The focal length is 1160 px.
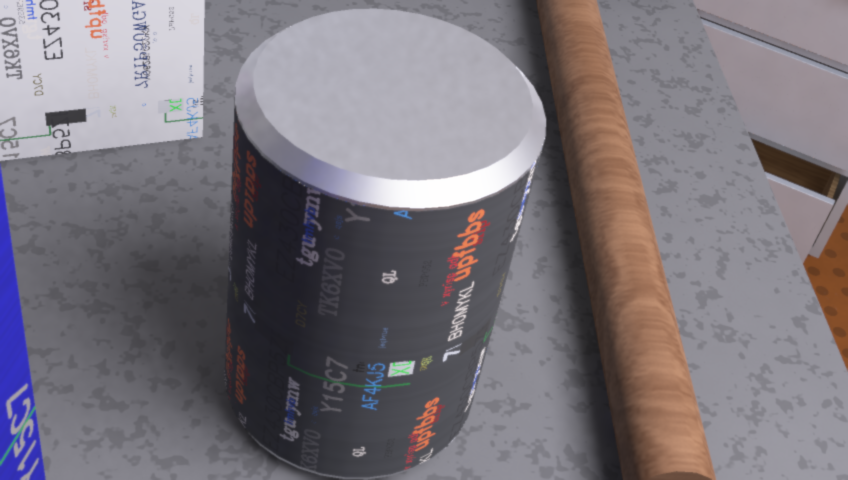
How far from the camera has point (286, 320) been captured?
283mm

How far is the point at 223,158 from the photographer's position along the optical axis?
0.413 m

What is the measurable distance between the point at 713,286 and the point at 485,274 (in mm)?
149

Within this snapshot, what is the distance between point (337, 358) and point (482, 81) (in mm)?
76

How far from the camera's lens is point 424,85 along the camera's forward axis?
275mm

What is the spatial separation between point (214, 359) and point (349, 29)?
0.115 metres

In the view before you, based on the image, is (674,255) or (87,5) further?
(674,255)

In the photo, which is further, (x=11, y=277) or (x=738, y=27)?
(x=738, y=27)

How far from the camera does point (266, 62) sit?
0.895ft

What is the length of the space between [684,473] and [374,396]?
0.087 meters

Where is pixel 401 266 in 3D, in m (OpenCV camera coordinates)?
(-0.005, 0.006, 0.262)

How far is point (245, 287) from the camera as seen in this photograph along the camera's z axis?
0.290 metres

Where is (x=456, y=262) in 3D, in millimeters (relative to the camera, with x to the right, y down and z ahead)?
(7, 5, 267)

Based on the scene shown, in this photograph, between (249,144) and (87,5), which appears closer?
(249,144)

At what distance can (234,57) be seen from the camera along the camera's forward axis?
45.7 cm

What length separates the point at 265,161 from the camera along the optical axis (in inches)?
10.09

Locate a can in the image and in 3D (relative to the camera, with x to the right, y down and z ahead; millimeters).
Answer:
[371, 234], at (-12, -1, 255)

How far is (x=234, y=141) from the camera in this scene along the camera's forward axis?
273mm
